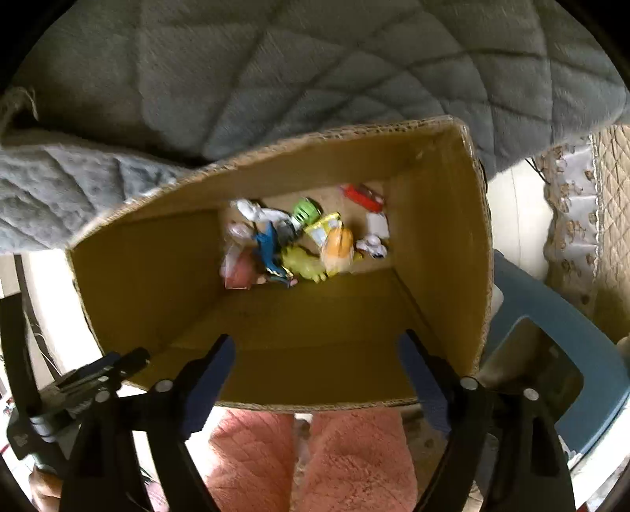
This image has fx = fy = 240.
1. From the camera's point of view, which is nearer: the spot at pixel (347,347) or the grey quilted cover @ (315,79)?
The grey quilted cover @ (315,79).
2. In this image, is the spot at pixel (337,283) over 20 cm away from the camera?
Yes.
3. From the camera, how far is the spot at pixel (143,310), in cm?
26.8 cm.
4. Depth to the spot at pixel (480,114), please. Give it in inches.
4.8 in.
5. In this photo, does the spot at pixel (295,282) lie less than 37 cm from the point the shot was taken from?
No.
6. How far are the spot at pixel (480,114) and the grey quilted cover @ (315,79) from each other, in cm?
12.5 cm.
